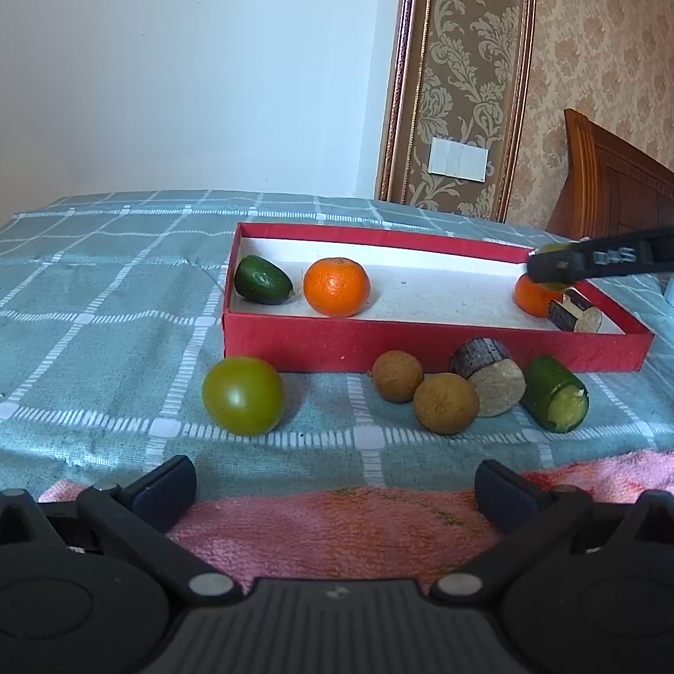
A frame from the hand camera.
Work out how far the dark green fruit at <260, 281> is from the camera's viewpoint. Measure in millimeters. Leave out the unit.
277

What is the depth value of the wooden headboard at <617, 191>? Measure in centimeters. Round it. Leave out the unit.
110

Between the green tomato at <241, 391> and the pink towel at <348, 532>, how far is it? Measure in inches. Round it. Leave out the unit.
3

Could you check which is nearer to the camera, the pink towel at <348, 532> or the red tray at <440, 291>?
pink towel

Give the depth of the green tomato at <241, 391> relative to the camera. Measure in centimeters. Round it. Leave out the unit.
17

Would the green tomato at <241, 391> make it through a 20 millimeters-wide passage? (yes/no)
no

